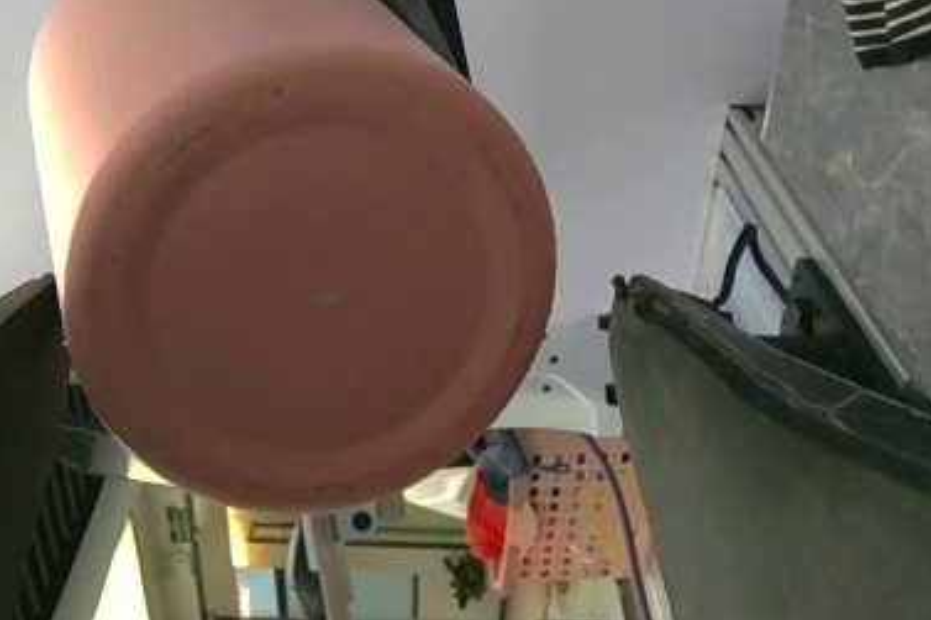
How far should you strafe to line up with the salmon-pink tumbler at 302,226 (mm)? left: 3
